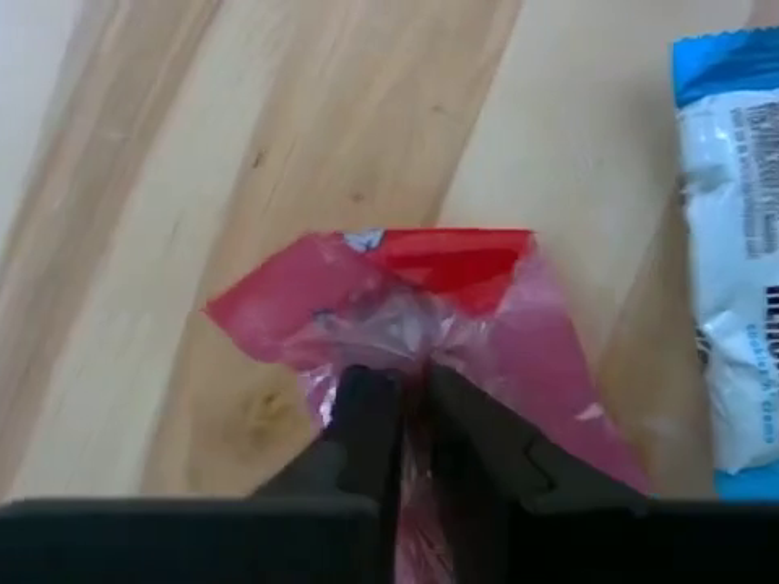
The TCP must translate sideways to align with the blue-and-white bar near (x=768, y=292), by 2.5 in to the right.
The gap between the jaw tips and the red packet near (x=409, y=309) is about 0.7 in.
